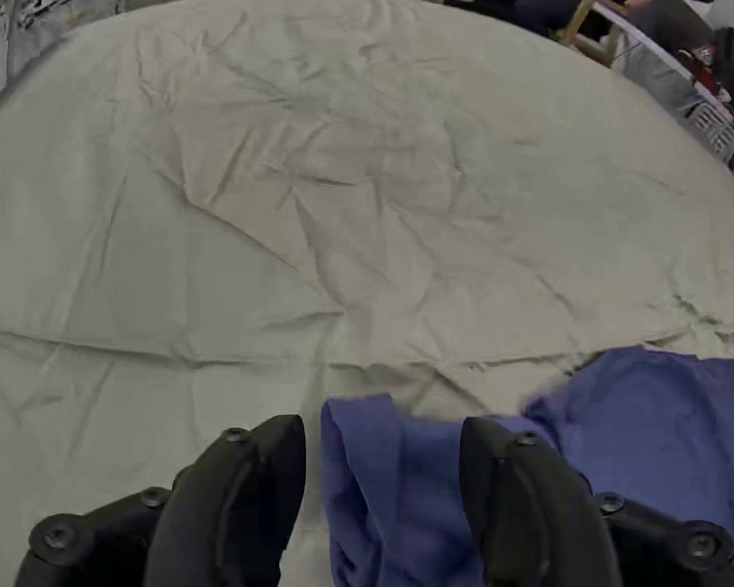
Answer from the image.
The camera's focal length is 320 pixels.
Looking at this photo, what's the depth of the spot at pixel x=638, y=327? About 0.212 meters
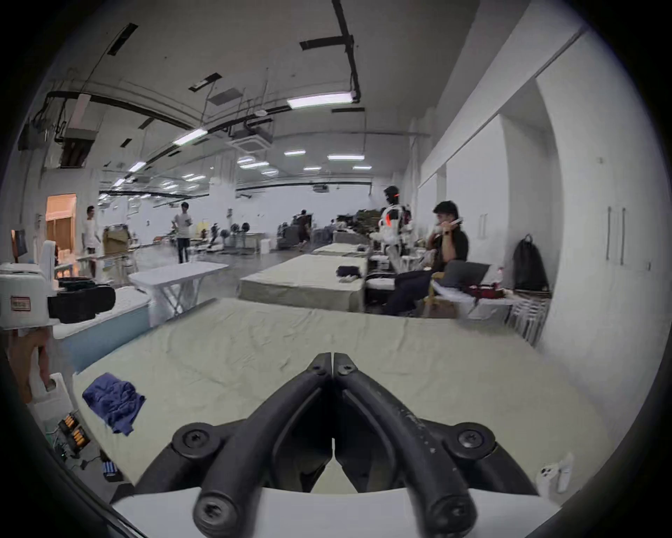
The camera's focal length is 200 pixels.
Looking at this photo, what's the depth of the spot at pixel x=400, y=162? About 7.247 meters
